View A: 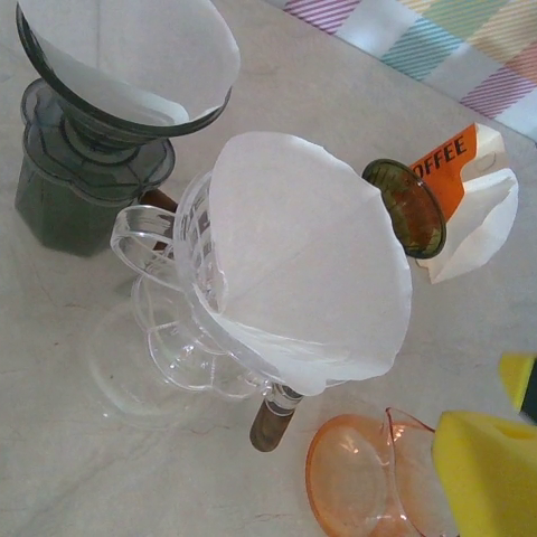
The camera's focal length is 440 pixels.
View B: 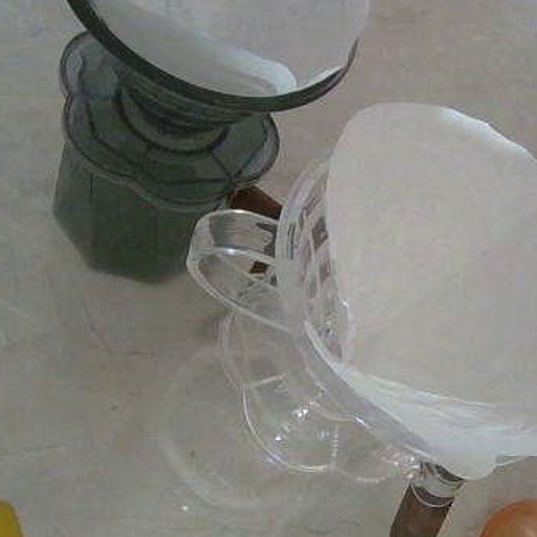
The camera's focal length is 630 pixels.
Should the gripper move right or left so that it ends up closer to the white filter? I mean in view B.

Right.

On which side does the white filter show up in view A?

Left.

